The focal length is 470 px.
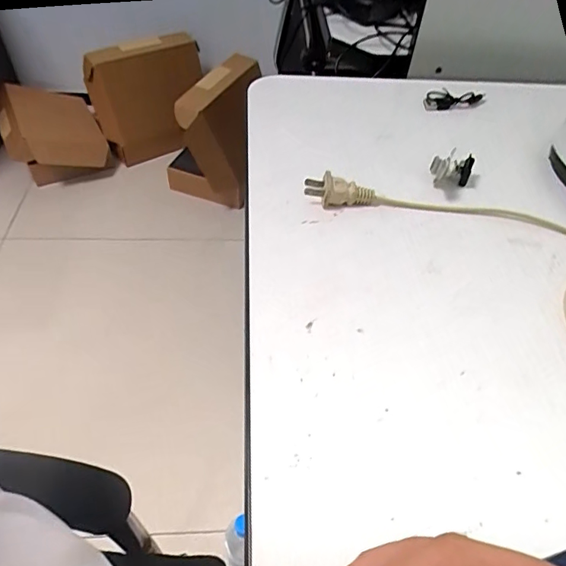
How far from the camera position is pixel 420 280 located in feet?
1.073

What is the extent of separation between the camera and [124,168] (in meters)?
1.453

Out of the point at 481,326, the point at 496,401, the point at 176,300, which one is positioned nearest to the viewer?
the point at 496,401

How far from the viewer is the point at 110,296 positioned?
1.441 metres

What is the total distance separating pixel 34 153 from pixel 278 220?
47.75 inches

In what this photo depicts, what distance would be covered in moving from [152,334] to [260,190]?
1244mm

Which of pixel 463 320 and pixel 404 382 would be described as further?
pixel 463 320

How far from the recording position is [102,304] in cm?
145.5

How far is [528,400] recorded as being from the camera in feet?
0.902

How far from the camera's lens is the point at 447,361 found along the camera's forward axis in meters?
0.287

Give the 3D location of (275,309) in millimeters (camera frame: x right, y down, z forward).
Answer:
(-5, 18, 304)

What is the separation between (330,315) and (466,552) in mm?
189

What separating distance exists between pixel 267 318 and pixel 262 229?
0.085 m

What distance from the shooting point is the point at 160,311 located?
147.8 cm

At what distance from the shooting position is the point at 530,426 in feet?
0.868

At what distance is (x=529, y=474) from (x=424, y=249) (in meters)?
0.165

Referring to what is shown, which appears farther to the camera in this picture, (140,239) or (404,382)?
(140,239)

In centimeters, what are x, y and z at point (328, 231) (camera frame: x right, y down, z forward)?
(3.5, -3.9, 35.6)

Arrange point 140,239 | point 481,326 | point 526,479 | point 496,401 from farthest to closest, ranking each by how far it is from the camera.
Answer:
point 140,239 → point 481,326 → point 496,401 → point 526,479

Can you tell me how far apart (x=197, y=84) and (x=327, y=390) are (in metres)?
1.146

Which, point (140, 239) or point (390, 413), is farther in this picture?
point (140, 239)

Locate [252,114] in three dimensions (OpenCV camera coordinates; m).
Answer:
(-0.029, -0.161, 0.446)

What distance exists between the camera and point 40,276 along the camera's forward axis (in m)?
1.388
